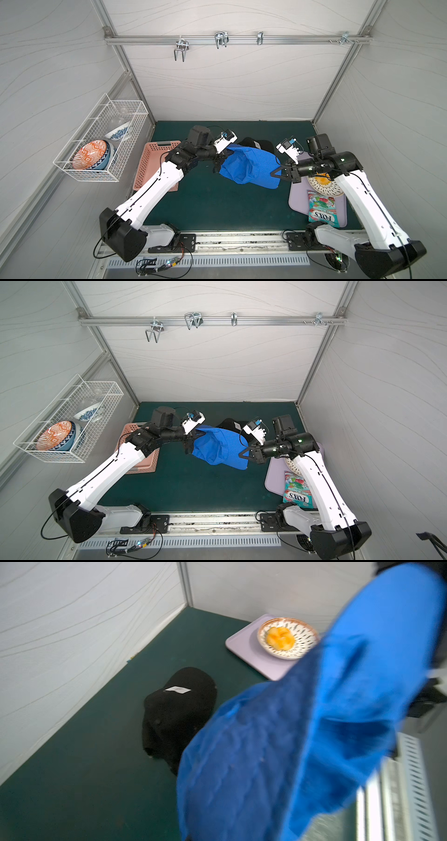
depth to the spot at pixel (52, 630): 36.8 centimeters.
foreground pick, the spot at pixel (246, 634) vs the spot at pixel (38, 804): The spot at pixel (38, 804).
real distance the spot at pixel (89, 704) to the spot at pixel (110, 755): 17.8 centimeters.
